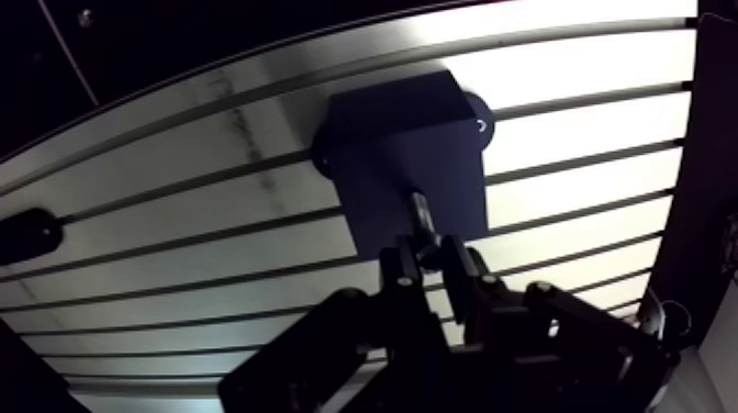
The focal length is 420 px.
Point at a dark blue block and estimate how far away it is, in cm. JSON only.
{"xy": [378, 133], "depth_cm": 19.5}
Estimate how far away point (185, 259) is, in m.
0.34
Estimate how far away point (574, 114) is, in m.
0.26
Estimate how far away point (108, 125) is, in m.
0.26
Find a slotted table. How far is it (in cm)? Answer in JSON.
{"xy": [572, 121], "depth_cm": 25.8}
